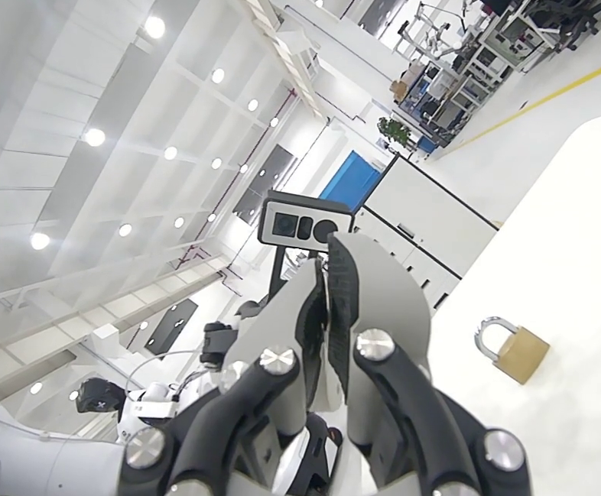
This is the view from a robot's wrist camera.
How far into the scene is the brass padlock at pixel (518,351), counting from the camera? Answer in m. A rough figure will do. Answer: Approx. 0.32 meters.
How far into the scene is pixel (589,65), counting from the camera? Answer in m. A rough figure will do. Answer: Approx. 2.87 meters.
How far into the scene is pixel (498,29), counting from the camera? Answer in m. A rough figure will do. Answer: Approx. 4.36 meters.
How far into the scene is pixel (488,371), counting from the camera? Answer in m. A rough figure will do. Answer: Approx. 0.37 meters.
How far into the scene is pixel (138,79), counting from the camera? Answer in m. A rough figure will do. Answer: Approx. 4.05 meters.
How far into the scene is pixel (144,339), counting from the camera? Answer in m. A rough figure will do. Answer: Approx. 6.15 meters.
